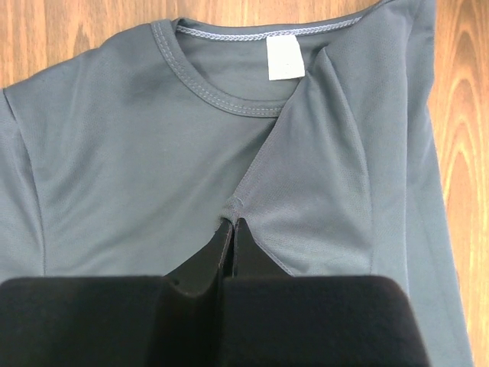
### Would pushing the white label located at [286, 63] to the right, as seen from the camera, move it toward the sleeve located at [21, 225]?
no

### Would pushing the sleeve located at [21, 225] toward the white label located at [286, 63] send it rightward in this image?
yes

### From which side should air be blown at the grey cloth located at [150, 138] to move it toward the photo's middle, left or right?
left

